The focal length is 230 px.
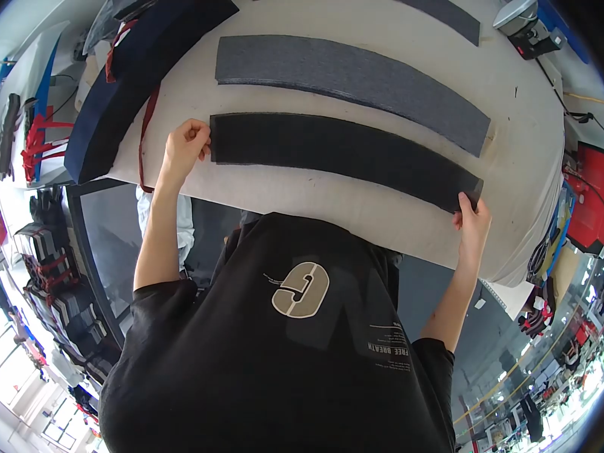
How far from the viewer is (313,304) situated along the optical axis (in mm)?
256

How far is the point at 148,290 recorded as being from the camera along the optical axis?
0.289m

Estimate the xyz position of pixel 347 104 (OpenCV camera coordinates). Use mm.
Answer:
(82, -206, 352)

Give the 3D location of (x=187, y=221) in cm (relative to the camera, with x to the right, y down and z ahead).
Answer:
(-64.9, -3.5, 121.2)

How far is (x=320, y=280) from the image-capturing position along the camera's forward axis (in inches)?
11.58

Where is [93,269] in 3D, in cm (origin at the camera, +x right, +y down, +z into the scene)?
(-83.9, 16.6, 64.4)

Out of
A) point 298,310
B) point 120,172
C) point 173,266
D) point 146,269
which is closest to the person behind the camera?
point 298,310

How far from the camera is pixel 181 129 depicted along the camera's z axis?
321 mm

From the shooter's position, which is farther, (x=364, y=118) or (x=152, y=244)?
(x=364, y=118)

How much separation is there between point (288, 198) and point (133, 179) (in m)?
0.349

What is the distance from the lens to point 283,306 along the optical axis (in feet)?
0.791

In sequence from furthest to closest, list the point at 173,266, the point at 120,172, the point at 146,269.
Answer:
the point at 120,172 > the point at 173,266 > the point at 146,269

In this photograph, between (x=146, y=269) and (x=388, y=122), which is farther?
(x=388, y=122)

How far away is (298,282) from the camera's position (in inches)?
11.10

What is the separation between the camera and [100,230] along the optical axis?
143.5 cm

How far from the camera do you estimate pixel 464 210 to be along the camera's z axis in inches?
13.26

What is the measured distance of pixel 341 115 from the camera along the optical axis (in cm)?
35.5

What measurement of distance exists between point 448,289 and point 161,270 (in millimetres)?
483

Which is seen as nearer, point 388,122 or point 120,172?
point 388,122

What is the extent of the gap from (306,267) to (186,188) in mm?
293

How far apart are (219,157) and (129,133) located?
243 mm

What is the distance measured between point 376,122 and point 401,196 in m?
0.141

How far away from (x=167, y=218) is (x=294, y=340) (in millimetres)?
263
